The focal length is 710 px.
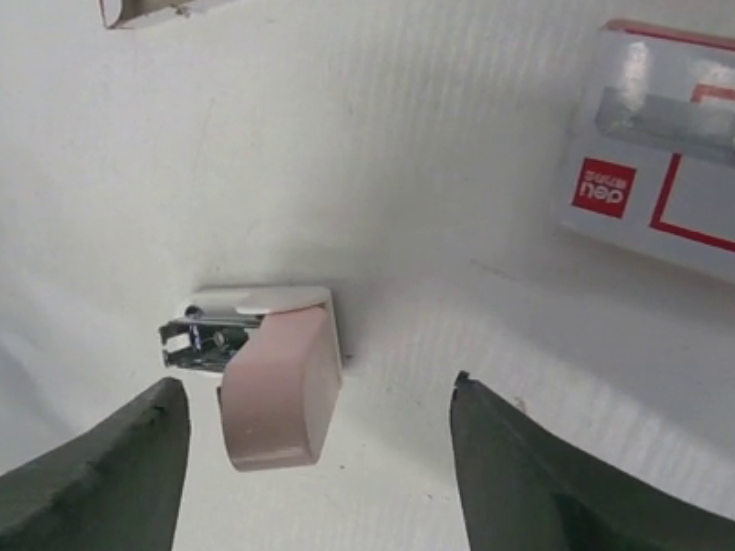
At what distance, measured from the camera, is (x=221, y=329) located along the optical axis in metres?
0.210

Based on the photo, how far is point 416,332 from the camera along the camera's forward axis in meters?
0.185

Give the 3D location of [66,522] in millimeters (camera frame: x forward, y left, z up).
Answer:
(76, 33, -27)

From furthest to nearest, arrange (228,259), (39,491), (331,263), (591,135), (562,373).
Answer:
(228,259)
(331,263)
(562,373)
(591,135)
(39,491)

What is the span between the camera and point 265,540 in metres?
0.238

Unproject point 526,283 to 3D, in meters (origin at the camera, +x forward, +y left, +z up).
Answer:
(0.166, -0.036, -0.002)

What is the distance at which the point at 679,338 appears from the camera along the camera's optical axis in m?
0.151

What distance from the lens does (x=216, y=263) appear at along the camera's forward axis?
0.723 feet

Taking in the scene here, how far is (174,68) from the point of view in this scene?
21.1cm

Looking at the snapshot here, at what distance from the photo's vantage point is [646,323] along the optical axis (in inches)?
6.05

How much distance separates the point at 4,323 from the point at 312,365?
0.216 meters

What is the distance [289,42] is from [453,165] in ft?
0.184

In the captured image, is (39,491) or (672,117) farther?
(672,117)

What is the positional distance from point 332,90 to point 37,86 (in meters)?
0.129

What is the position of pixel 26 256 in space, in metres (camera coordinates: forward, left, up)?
(0.278, 0.137, 0.008)

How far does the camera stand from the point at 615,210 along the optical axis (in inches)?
5.52

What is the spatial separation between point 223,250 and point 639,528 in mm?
164

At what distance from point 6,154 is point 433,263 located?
0.611 ft

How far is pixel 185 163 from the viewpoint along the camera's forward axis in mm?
218

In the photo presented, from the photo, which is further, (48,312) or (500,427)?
(48,312)

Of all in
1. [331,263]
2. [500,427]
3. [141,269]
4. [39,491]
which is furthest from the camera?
[141,269]

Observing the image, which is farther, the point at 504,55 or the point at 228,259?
the point at 228,259

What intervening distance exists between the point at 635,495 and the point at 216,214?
0.516 feet
